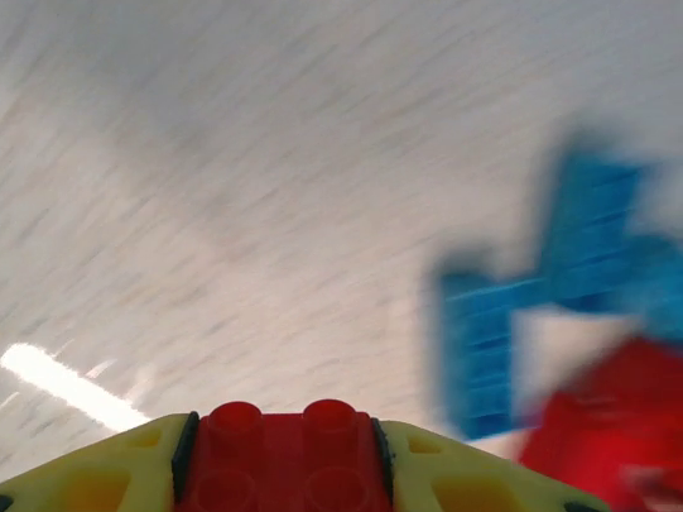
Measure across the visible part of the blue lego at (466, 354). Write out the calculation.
True size ≈ 2.6 cm
Opposite edges: (442, 355), (510, 354)
Size in pixels = √((510 − 442)² + (355 − 354)²) = 68 px
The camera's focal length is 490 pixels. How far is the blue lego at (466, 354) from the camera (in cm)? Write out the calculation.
Distance = focal length × true size / size in pixels = 490 × 2.6 / 68 = 18.7 cm
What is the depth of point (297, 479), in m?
0.073
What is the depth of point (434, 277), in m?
0.201
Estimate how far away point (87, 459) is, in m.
0.072
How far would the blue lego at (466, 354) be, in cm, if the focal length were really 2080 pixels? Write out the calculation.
Distance = focal length × true size / size in pixels = 2080 × 2.6 / 68 = 79.5 cm
